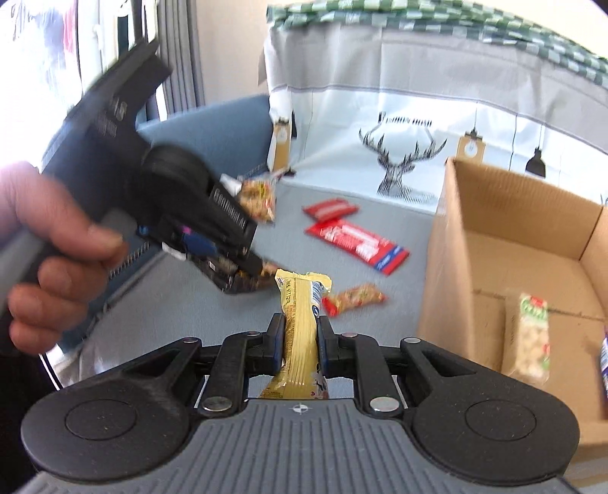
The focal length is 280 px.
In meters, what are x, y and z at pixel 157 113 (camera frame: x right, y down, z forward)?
(-0.431, -0.423, 0.694)

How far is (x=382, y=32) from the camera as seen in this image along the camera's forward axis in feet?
1.550

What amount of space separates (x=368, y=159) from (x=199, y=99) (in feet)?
2.361

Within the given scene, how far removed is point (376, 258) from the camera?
13.83 inches

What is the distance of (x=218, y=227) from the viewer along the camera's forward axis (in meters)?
0.161

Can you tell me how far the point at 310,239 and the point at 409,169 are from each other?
300mm

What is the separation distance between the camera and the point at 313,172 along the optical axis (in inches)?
23.44

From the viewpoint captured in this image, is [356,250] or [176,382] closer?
[176,382]

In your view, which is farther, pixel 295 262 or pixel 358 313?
pixel 295 262

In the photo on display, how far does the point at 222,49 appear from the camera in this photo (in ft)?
2.547

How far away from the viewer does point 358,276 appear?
33.5 cm

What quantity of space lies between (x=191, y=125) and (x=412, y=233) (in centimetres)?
38.7

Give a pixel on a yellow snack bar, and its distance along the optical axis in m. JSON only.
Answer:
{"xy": [302, 323], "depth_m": 0.124}

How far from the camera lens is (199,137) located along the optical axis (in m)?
0.398

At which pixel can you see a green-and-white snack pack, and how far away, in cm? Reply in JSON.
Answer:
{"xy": [528, 338], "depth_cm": 16.8}

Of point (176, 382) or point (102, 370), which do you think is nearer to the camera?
point (176, 382)

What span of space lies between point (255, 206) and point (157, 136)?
0.609ft

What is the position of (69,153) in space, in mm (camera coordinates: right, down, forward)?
(-106, -47, 91)

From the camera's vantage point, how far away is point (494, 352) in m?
0.207
